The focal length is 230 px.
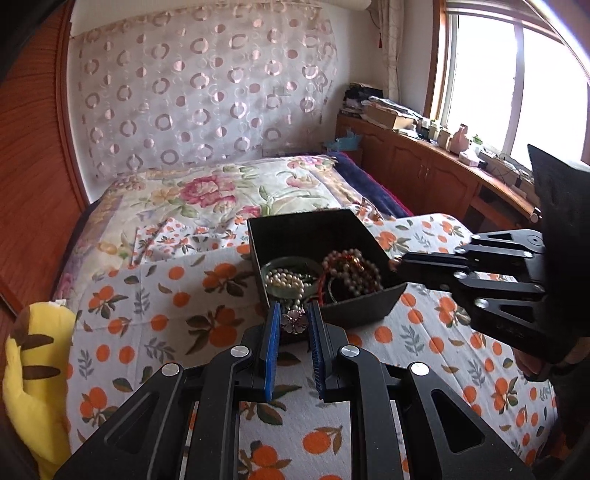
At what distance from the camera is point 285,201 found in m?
0.918

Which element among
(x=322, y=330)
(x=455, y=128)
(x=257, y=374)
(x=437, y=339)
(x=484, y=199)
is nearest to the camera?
(x=257, y=374)

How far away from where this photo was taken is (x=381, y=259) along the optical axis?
22.0cm

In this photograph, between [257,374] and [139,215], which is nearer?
[257,374]

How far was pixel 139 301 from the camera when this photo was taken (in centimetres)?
21.3

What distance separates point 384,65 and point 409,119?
0.689 metres

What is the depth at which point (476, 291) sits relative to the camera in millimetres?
102

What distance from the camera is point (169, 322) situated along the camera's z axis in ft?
0.657

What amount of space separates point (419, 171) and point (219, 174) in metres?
1.264

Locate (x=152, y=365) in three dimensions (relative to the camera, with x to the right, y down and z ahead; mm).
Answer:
(-134, 108, 163)

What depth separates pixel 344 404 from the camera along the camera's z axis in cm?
15.6

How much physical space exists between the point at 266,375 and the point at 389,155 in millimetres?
1806

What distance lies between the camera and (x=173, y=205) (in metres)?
0.862

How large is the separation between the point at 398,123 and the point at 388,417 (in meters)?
1.842

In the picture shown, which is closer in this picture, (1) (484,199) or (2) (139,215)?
(2) (139,215)

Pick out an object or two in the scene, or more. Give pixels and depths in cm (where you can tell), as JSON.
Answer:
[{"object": "flower ring", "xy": [294, 320]}, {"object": "black box", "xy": [360, 310], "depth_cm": 18.8}]

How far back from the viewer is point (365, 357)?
0.074m

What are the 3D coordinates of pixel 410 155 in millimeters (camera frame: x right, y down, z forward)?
(812, -668, 1335)
